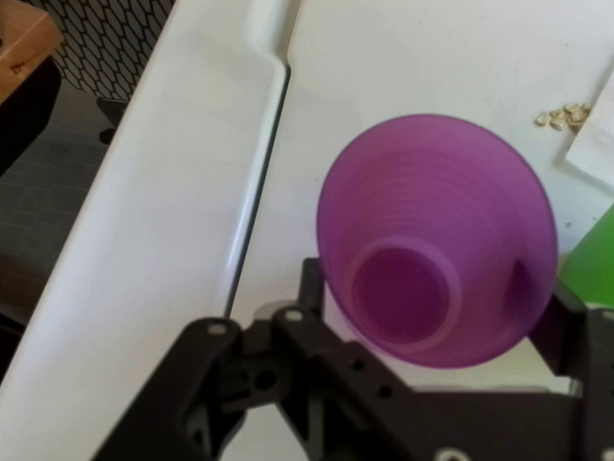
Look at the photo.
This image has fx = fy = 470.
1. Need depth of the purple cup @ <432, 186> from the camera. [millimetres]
174 mm.
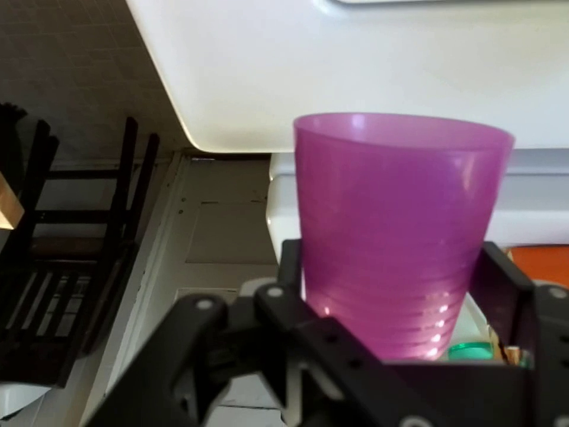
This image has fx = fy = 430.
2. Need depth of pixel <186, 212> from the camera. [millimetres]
1532 mm.
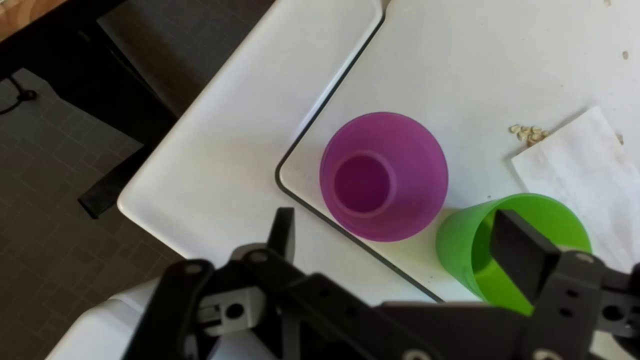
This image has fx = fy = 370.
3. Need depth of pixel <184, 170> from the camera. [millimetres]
282 mm.
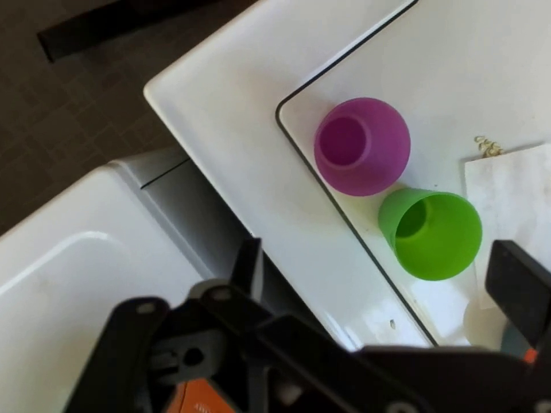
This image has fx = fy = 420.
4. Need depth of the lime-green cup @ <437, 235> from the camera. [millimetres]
392 mm.
